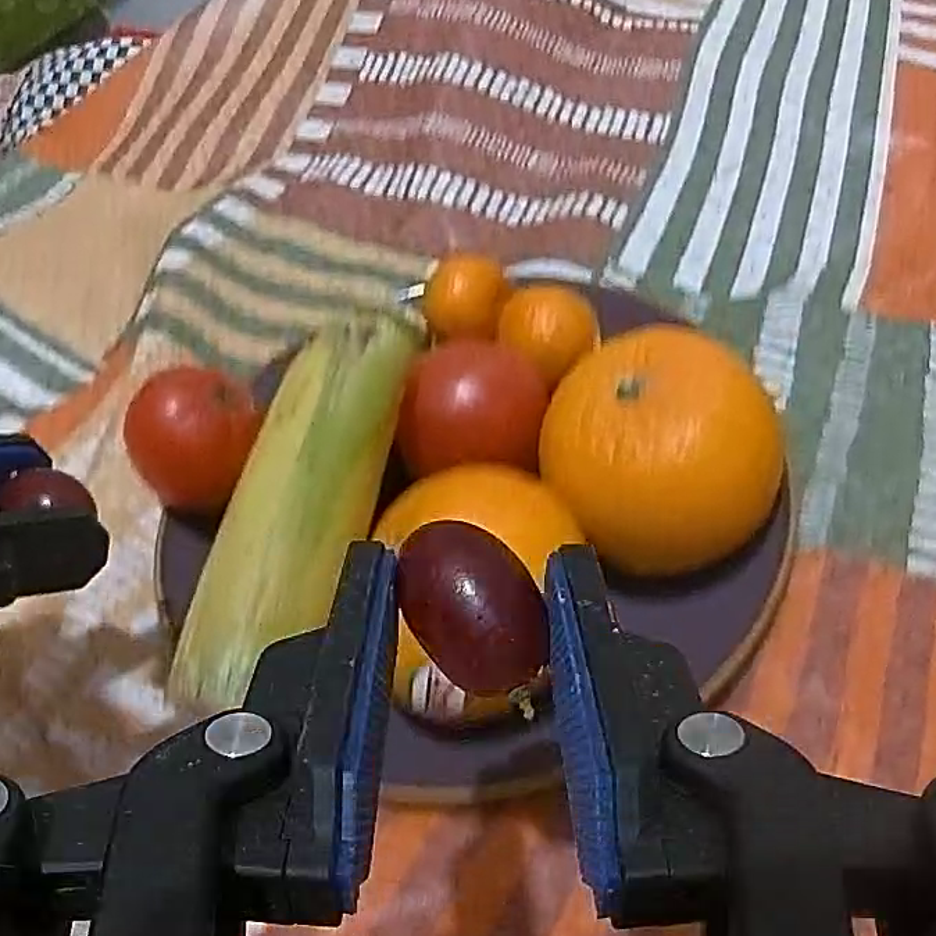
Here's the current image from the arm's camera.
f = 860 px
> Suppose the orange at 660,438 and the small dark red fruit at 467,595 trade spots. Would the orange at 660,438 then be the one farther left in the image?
yes
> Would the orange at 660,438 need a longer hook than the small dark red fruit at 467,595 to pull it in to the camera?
yes
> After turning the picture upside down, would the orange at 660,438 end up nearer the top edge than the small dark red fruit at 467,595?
no
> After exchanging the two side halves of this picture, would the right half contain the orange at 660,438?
no
